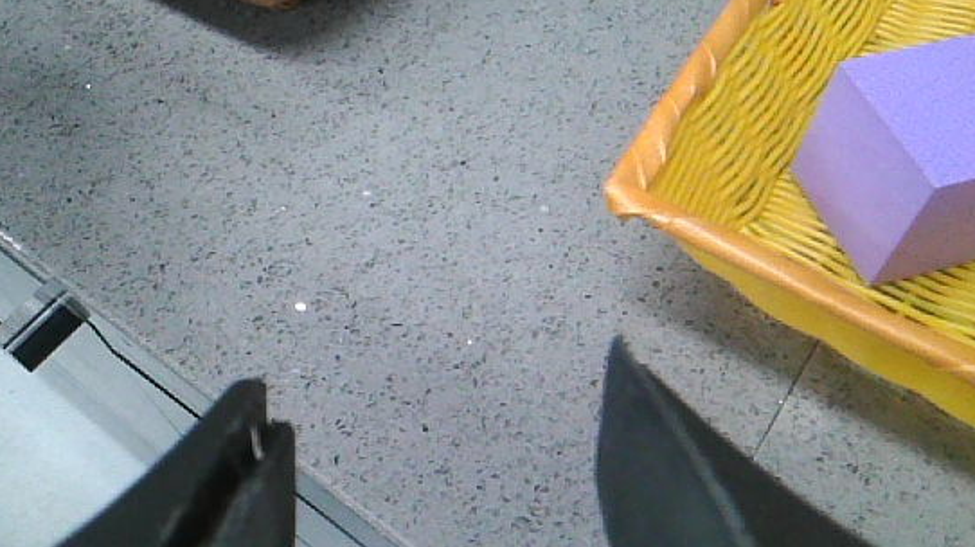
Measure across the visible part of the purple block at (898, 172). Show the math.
Physical span ≈ 8.3 cm
Edge pixels: (898, 51), (898, 281)
Span in the image = 281 - 51 = 230 px
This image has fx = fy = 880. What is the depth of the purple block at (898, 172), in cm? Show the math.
Distance = focal length × physical span / span in the image = 880 × 8.3 / 230 = 31.8 cm
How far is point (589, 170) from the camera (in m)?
0.399
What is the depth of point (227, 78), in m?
0.455
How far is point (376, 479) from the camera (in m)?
0.324
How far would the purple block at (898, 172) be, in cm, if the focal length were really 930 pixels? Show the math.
Distance = focal length × physical span / span in the image = 930 × 8.3 / 230 = 33.6 cm
